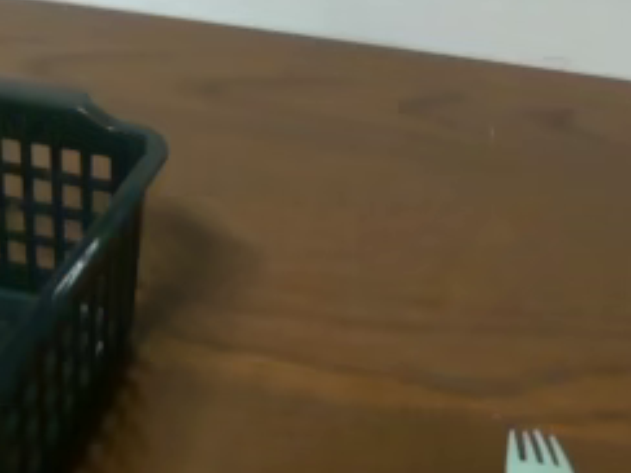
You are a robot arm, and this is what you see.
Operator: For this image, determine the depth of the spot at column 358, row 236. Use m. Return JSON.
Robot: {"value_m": 0.416}
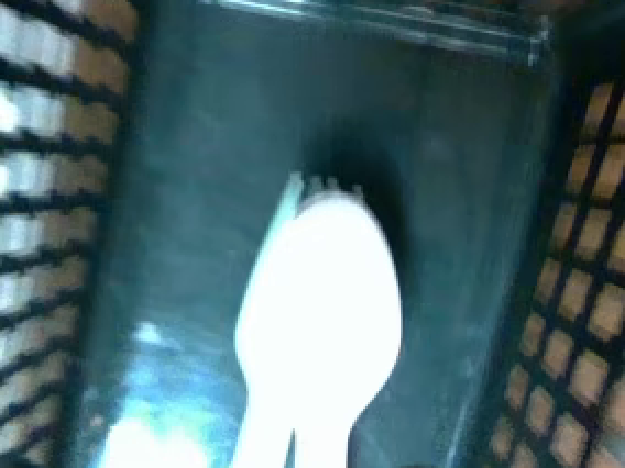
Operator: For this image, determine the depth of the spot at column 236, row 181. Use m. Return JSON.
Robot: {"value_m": 0.178}
